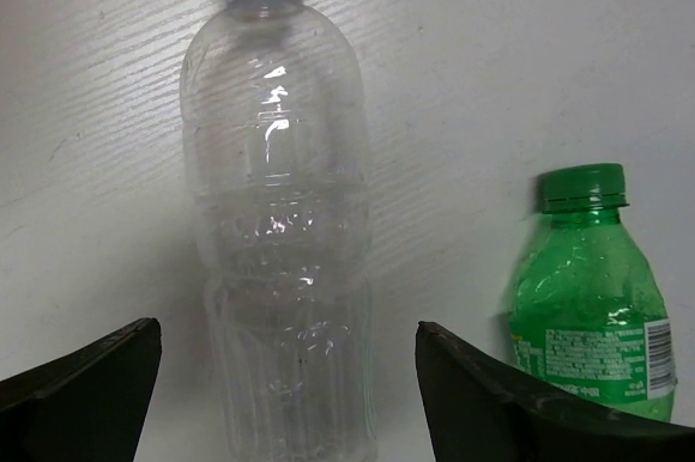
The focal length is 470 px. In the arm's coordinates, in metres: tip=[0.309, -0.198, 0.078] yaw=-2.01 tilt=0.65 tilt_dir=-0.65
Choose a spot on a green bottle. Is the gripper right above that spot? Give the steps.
Green bottle: pixel (596, 311)
Going straight down, the gripper lands at: (269, 281)
Error right in the image ~ 0.123 m
Error up in the image ~ -0.005 m
Image right, in the arm's axes = (cos(yaw), sin(yaw)) = (cos(-2.01), sin(-2.01)) = (-0.425, -0.905)
Image up, in the arm's axes = (-sin(yaw), cos(yaw)) = (0.905, -0.425)
Move = error right * image right + error up * image up = 0.123 * (-0.425, -0.905) + (-0.005) * (0.905, -0.425) = (-0.057, -0.109) m
Target = tip + move = (0.309, -0.198) + (-0.057, -0.109) = (0.252, -0.307) m
Distance to move = sqrt((-0.057)**2 + (-0.109)**2) = 0.123 m
Lined up (within 0.02 m)? 0.123 >= 0.02, so no
